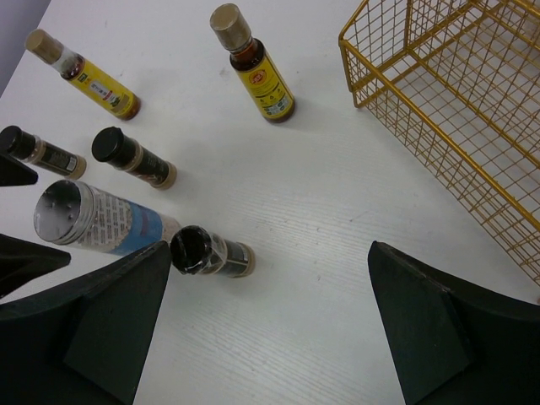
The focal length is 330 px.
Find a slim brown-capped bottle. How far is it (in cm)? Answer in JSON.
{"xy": [265, 84], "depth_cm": 33.9}
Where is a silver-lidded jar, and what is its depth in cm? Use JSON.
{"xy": [76, 214], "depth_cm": 27.7}
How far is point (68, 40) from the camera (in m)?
0.61
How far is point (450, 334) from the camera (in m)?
0.08
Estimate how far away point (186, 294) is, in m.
0.38
